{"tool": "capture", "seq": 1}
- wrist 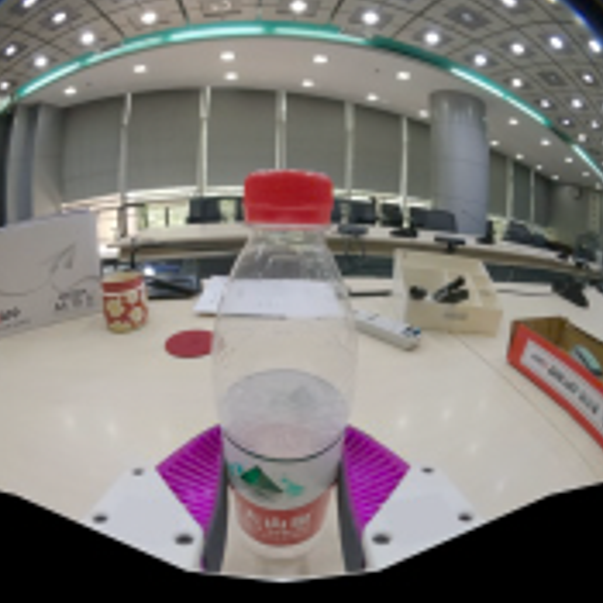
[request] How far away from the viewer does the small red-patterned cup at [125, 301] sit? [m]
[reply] 0.450 m
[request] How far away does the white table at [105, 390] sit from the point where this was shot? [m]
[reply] 0.308 m
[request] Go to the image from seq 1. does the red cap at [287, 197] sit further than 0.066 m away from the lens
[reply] yep
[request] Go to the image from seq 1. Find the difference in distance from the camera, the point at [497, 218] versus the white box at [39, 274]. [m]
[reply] 5.763 m
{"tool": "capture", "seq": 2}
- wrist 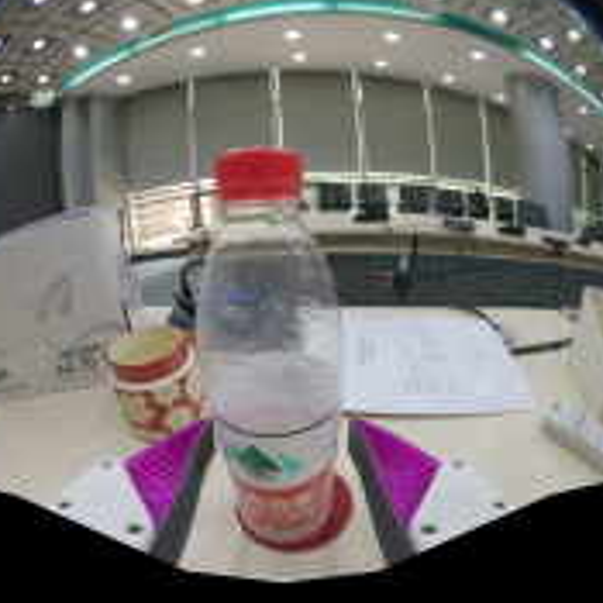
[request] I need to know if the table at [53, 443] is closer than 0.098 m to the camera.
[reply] nope
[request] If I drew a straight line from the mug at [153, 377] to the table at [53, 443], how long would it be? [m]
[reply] 0.177 m
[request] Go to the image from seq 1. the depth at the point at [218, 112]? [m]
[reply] 4.137 m
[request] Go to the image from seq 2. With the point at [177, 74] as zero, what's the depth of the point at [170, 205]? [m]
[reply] 1.132 m
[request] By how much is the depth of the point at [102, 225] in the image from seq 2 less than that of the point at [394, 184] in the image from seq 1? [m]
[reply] 5.281 m
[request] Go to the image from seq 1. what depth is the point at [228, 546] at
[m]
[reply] 0.156 m
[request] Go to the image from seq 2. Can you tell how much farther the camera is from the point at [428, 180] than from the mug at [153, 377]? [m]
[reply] 4.309 m
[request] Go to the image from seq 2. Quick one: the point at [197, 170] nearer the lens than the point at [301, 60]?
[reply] nope
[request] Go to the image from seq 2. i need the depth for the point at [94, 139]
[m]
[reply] 3.019 m
